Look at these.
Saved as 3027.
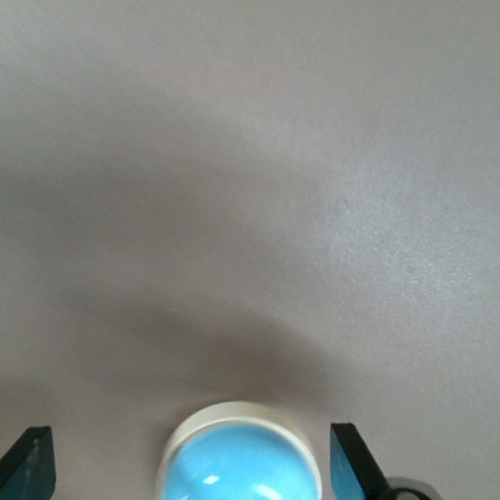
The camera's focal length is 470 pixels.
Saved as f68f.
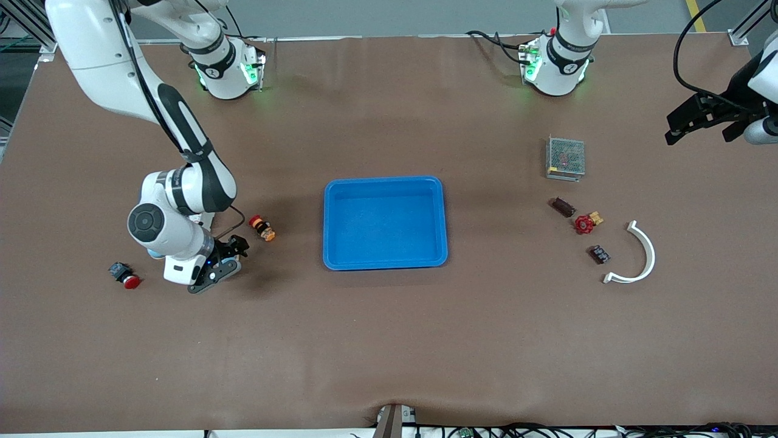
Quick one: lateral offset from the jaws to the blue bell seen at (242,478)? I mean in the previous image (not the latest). It's 1.7 cm right.
